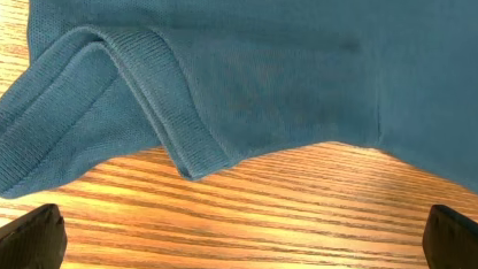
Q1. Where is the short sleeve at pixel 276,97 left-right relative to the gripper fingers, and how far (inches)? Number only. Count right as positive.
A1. +0.6

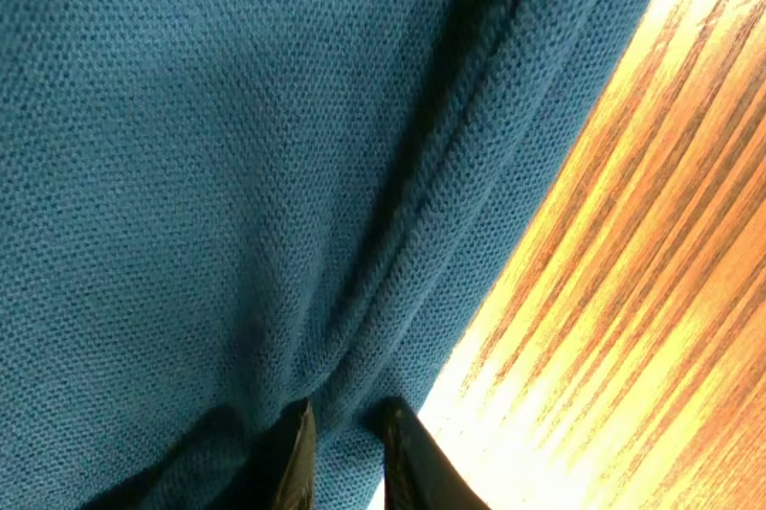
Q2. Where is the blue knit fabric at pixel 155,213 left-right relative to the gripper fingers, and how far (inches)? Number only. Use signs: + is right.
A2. -1.3

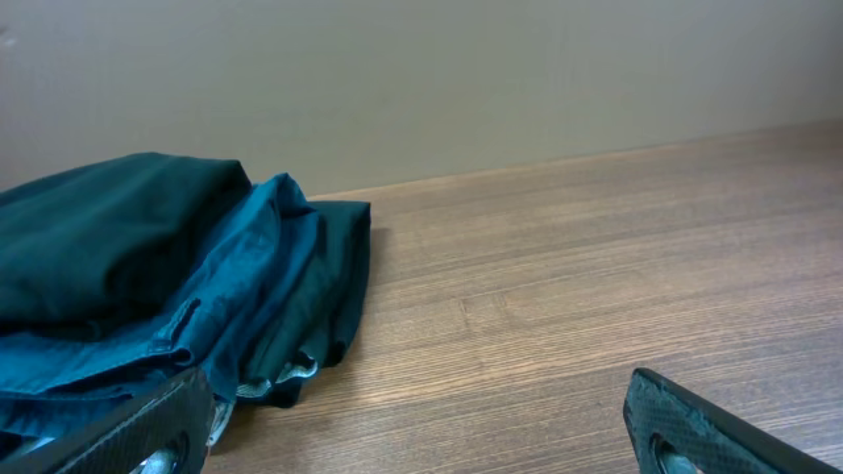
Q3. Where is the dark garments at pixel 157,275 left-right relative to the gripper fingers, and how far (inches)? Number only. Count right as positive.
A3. -6.6

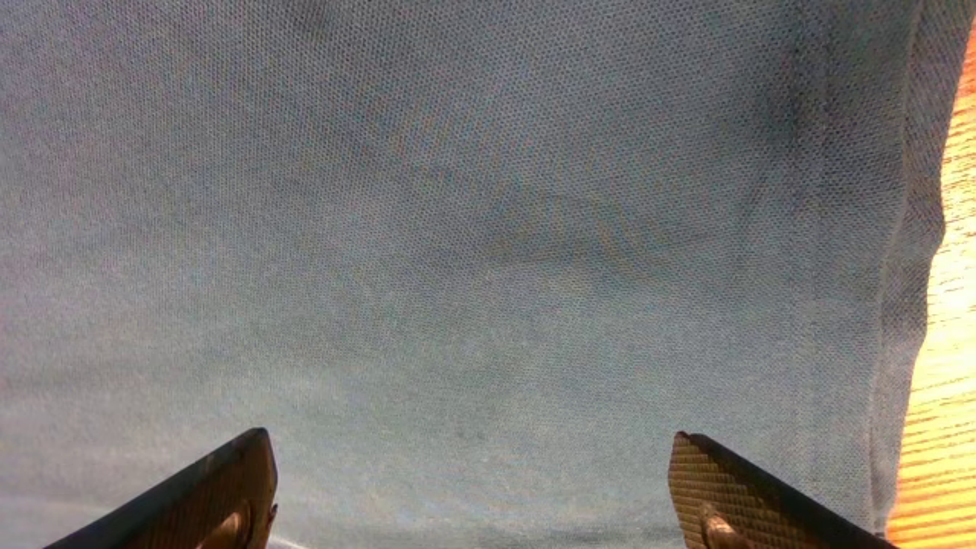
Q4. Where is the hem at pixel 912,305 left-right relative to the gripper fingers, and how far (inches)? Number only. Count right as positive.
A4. +4.7

